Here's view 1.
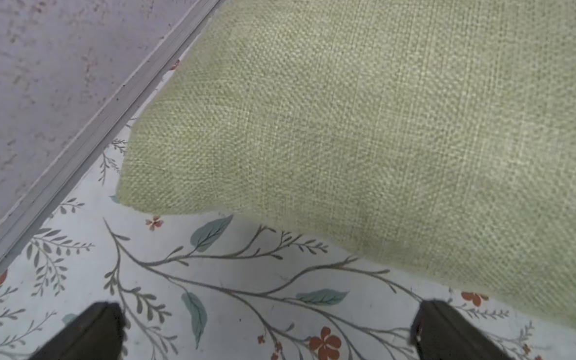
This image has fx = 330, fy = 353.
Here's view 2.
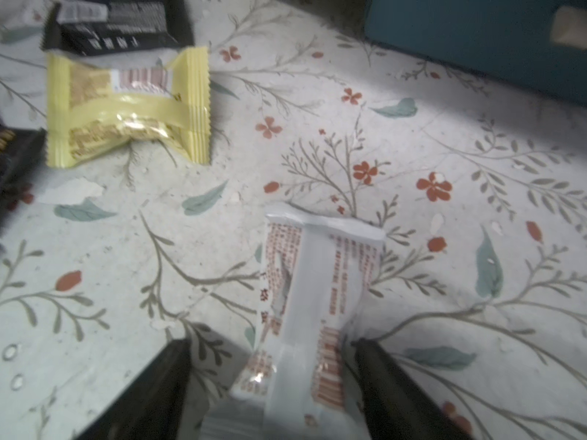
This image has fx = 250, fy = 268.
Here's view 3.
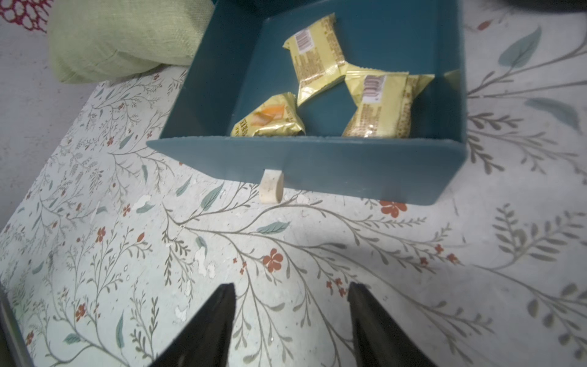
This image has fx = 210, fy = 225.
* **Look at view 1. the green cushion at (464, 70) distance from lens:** 10.6 centimetres
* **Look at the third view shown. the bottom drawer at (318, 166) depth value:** 10.8 centimetres
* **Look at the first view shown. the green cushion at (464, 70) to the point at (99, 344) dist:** 13.2 centimetres
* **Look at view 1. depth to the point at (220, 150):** 12.2 centimetres
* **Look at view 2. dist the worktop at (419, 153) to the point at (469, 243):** 5.1 centimetres
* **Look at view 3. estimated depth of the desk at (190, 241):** 19.0 centimetres
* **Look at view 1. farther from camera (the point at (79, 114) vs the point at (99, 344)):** the point at (79, 114)
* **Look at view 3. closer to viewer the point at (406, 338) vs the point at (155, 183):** the point at (406, 338)
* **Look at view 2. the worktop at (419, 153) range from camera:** 14.2 centimetres
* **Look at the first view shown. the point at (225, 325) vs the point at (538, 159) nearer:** the point at (538, 159)
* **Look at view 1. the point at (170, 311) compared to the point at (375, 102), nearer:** the point at (375, 102)
